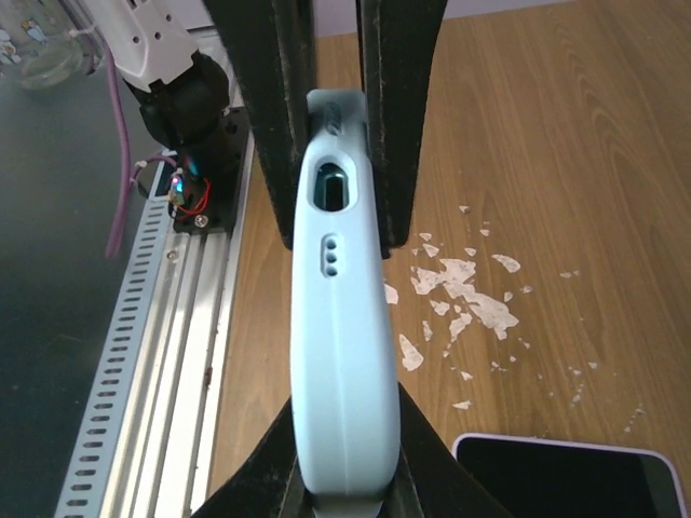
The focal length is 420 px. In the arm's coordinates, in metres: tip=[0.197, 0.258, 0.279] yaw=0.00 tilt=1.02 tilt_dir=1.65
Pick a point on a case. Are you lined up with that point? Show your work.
Case: at (340, 324)
Going straight down, the gripper lands at: (349, 405)
Offset right in the image ≈ 0.005 m (as if seen from straight overhead; perspective puts the point's pixel left of the landing spot)
Offset up in the image ≈ -0.002 m
Image right, in the arm's axes = (cos(yaw), sin(yaw)) = (cos(0.00), sin(0.00)) = (1.000, 0.000)
Image up, in the arm's axes = (-sin(yaw), cos(yaw)) = (0.000, 1.000)
Move = offset right * image right + offset up * image up = 0.005 * (1.000, 0.000) + (-0.002) * (0.000, 1.000) = (0.005, -0.002) m
New position = tip + move = (0.197, 0.258) + (0.005, -0.002) = (0.202, 0.256) m
Length of the move = sqrt(0.005^2 + (-0.002)^2) = 0.005 m
Lined up (within 0.02 m)? 0.005 < 0.02, so yes
